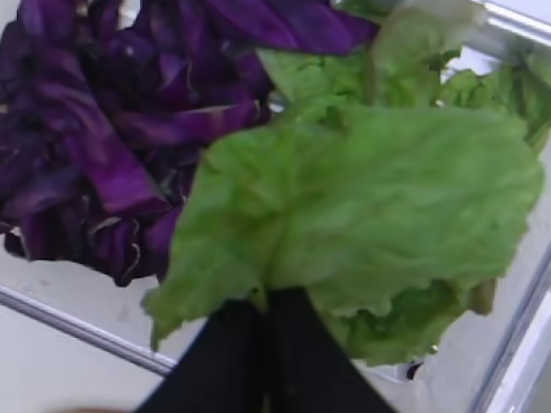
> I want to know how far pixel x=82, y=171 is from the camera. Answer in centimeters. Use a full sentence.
Measured from the camera, pixel x=82, y=171 is 21.1 cm away.
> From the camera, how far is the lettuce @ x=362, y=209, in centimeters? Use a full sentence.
In this image, the depth of the lettuce @ x=362, y=209 is roughly 11.1 cm.
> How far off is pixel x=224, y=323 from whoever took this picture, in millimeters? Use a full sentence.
Along the camera's viewing axis, pixel x=224, y=323 is 99 mm out.
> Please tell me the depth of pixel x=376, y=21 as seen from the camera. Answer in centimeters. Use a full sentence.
The estimated depth of pixel x=376, y=21 from the camera is 20.3 cm.
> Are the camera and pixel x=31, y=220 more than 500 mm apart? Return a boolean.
False
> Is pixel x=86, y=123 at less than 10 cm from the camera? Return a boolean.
False
